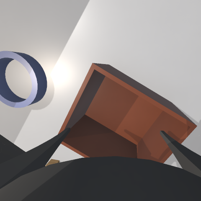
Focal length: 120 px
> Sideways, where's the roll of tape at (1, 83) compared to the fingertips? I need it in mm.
Roughly 213 mm left for the roll of tape at (1, 83).
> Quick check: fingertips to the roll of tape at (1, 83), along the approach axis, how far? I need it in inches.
4.1 in more.
